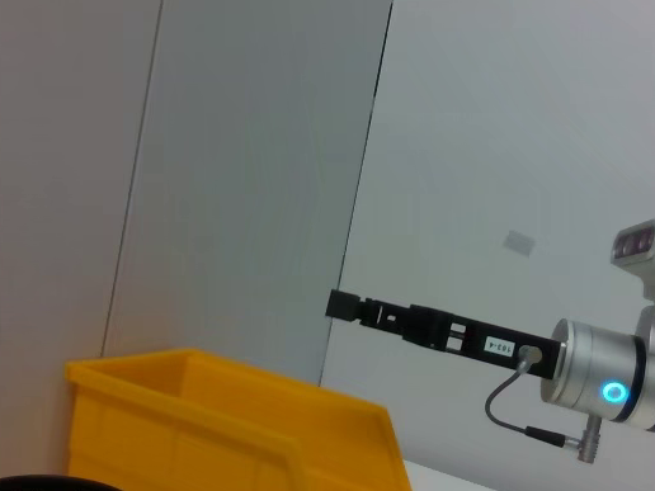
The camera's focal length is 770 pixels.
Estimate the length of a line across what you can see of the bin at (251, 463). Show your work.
Actual size: about 22.9 cm
Opposite edges: (70, 454), (400, 454)
Size in the image = 400 - 70 = 330 px
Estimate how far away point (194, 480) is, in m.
0.481
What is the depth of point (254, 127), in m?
0.684
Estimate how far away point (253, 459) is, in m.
0.460
